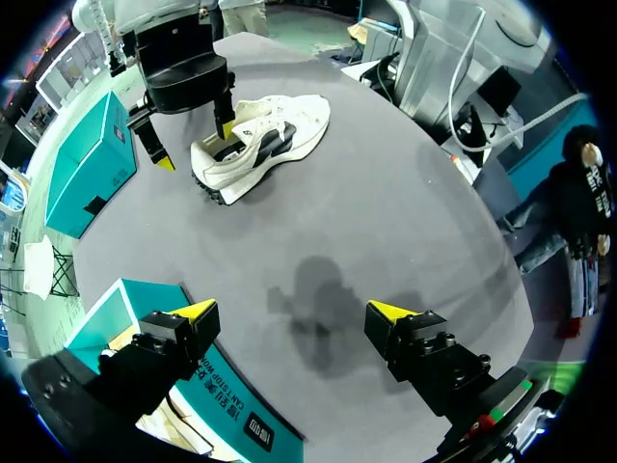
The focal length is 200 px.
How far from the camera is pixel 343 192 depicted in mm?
347

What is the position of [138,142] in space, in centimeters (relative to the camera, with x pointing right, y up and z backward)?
(-45.8, 24.9, -39.4)

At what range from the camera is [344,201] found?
1.124 ft

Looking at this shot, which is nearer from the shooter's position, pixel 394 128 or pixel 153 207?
pixel 153 207

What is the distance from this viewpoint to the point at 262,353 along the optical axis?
272mm

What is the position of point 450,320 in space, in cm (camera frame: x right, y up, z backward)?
(28.0, -16.9, -28.1)

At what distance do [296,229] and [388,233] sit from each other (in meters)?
0.156

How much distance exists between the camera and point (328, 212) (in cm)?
33.6

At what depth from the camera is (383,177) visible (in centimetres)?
35.7

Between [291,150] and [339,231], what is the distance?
16.1 centimetres

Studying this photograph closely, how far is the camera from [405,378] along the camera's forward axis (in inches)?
2.36

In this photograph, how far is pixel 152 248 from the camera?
1.034 ft

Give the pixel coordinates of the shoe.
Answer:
(264,140)

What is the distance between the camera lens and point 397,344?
0.071 meters

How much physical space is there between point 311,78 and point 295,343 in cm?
61.1

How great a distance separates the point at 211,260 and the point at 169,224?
0.397 ft

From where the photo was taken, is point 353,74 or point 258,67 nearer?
point 258,67
